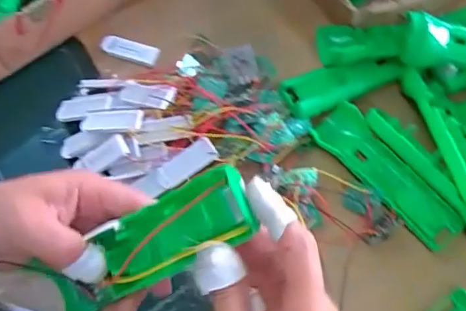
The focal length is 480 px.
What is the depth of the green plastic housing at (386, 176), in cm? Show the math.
Edge pixels: (326, 115), (440, 234)
Actual span ~ 15.3 cm
Apparent span = sqrt((440 - 326)**2 + (234 - 115)**2) = 165 px
Distance from the camera = focal length * actual span / apparent span = 480 * 15.3 / 165 = 44.5 cm
